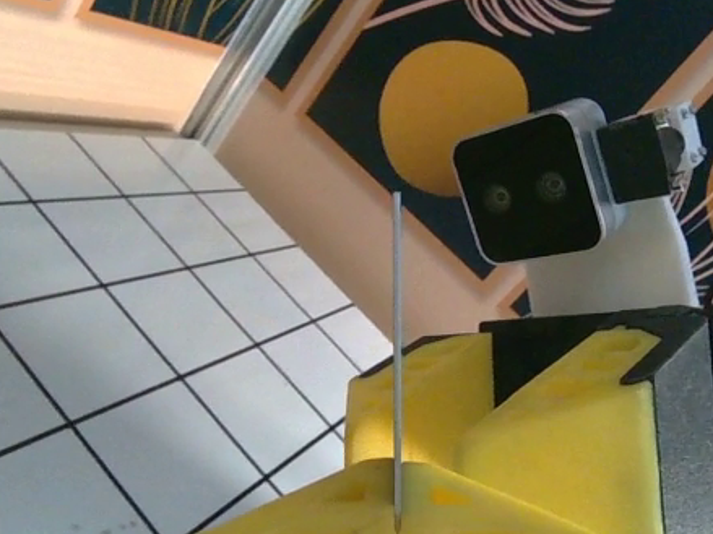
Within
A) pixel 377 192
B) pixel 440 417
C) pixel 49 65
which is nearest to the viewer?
pixel 440 417

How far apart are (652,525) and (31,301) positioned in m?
0.449

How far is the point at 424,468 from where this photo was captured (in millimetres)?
87

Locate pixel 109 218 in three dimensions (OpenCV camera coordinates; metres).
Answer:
(-0.224, -0.044, 0.590)

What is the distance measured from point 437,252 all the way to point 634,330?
0.611 metres

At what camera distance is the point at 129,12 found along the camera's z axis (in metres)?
0.656

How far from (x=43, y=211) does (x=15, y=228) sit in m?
0.037

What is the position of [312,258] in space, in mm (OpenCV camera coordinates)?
(-56, -11, 834)

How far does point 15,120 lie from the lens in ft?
2.127

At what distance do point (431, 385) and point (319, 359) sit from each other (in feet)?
1.558

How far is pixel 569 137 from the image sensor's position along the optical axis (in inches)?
7.01

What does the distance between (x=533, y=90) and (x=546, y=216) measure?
549 millimetres

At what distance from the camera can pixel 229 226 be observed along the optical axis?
713 mm

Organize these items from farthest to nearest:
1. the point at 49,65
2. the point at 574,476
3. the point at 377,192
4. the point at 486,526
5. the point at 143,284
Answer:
the point at 377,192 > the point at 49,65 > the point at 143,284 > the point at 574,476 > the point at 486,526

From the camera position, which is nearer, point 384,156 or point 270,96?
point 384,156

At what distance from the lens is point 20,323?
440mm

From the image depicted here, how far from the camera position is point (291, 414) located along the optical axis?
0.539 metres

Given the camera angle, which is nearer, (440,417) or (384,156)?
(440,417)

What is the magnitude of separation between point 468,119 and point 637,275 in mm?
571

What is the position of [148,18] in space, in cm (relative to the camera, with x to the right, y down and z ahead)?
(-22.0, -26.3, 68.2)

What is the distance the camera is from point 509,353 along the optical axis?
188 millimetres

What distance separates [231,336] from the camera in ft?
1.867

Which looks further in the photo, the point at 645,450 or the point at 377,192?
the point at 377,192
